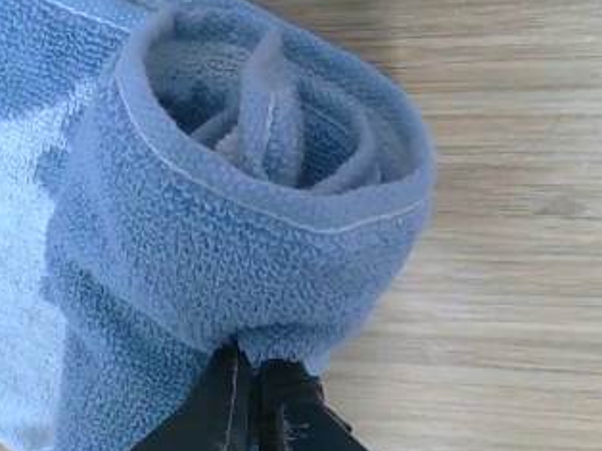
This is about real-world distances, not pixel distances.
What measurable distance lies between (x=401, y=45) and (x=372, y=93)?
0.54 inches

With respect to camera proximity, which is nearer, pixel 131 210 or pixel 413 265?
pixel 131 210

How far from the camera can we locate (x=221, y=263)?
12.6cm

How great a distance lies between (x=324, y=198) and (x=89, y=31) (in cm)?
7.2

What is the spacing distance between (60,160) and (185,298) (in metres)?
0.06

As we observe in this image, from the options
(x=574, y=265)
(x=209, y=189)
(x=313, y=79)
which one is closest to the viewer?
(x=209, y=189)

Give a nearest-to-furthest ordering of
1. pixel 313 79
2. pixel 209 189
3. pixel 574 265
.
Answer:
pixel 209 189, pixel 313 79, pixel 574 265

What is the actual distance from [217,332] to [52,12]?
0.08m

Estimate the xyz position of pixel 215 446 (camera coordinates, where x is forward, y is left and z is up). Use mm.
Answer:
(91, 11, -27)

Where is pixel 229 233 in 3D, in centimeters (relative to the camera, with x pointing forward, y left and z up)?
(12.3, 1.2, -0.1)

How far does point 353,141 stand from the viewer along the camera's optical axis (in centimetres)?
14.3

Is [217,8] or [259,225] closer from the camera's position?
[259,225]

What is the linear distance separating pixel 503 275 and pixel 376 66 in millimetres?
56

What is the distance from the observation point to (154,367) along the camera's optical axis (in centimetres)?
14.2

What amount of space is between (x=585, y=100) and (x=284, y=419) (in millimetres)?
96

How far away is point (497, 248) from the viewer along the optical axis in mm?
172

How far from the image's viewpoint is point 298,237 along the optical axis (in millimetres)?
123

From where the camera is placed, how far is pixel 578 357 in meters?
0.18

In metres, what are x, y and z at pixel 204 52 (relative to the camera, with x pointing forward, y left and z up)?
(0.152, 0.020, 0.034)

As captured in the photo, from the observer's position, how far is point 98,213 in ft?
0.44

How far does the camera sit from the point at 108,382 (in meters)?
0.15

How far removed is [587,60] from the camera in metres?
0.15
